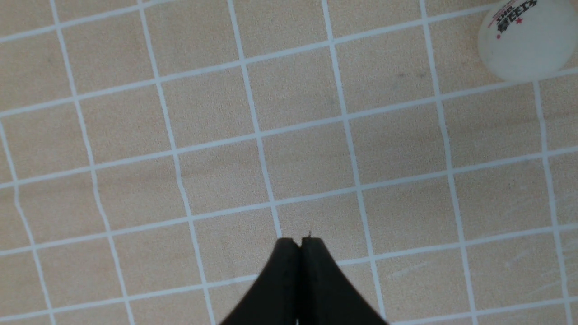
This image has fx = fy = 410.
the spot at (563, 88) depth from viewpoint = 204 millimeters
camera-to-spot at (230, 188) distance = 225 millimeters
the spot at (409, 71) distance from lens = 210 millimeters
distance camera to the spot at (321, 123) = 216 millimeters
measured depth of the spot at (150, 77) = 222 millimeters
